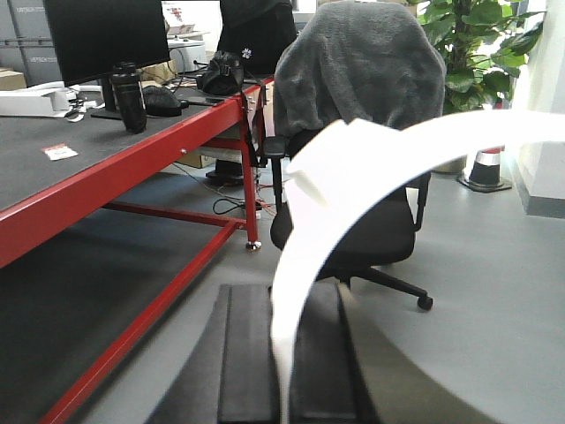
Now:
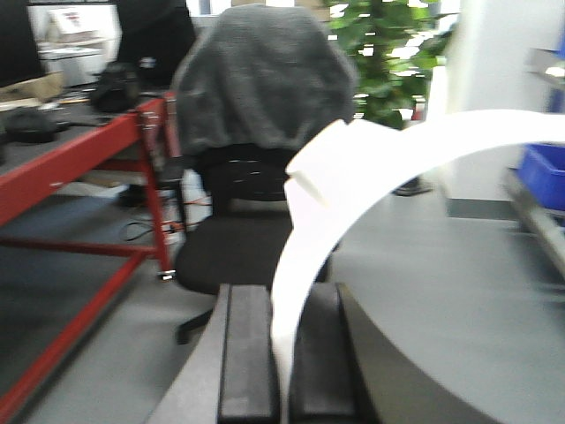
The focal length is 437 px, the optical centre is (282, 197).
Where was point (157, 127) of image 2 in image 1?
[254, 111]
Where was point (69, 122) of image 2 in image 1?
[187, 101]
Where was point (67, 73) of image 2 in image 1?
[176, 61]
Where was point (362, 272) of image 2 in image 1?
[435, 258]
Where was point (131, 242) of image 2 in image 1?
[222, 215]
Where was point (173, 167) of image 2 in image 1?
[274, 143]
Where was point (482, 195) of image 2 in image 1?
out of view
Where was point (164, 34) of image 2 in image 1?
[265, 27]
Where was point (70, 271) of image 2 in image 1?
[169, 236]
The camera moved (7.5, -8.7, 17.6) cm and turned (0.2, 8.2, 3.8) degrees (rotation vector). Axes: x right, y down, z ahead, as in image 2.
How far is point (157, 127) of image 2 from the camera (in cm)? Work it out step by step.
In image 1: (254, 111)
Lens distortion: small
Corrected for the turn = (254, 111) rotated by (-0.2, -8.2, -3.8) degrees = (185, 115)
Parallax in x = 185 - 157 = 28 px
Pixels from centre = 185 - 282 = -97 px
Depth = (focal length · move right - pixels from centre · move ahead) / parallax = (437 · 7.5 - (-97) · 17.6) / 28 = (3277.5 - (-1707.2)) / 28 = 4984.7 / 28 = 178.0 cm
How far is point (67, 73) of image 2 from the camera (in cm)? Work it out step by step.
In image 1: (176, 61)
Lens distortion: small
Corrected for the turn = (176, 61) rotated by (-0.2, -8.2, -3.8) degrees = (98, 66)
Parallax in x = 98 - 67 = 31 px
Pixels from centre = 98 - 282 = -184 px
Depth = (focal length · move right - pixels from centre · move ahead) / parallax = (437 · 7.5 - (-184) · 17.6) / 31 = (3277.5 - (-3238.4)) / 31 = 6515.9 / 31 = 210.2 cm
